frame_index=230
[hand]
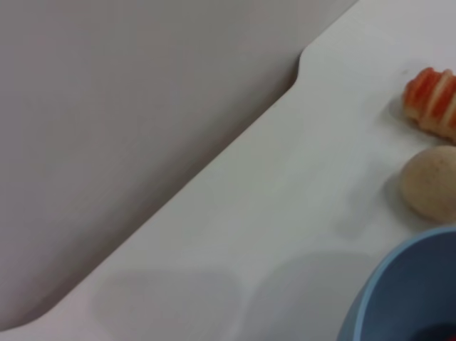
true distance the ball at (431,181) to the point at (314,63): 19.1 cm.
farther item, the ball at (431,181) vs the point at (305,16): The point at (305,16).
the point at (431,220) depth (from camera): 34.7 cm.
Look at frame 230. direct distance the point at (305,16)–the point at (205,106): 14.8 cm.
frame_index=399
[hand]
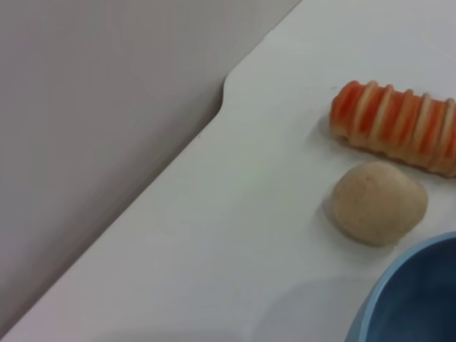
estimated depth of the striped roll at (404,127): 36.5 cm.
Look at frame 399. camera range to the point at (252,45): 49.4 cm.
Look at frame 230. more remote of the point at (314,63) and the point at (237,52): The point at (314,63).
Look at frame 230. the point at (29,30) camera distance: 21.8 cm.
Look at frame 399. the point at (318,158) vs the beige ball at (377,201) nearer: The beige ball at (377,201).
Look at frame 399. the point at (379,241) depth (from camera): 32.5 cm.
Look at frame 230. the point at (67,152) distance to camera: 28.5 cm.
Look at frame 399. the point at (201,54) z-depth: 42.0 cm.
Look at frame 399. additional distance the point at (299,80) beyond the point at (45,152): 15.0 cm.
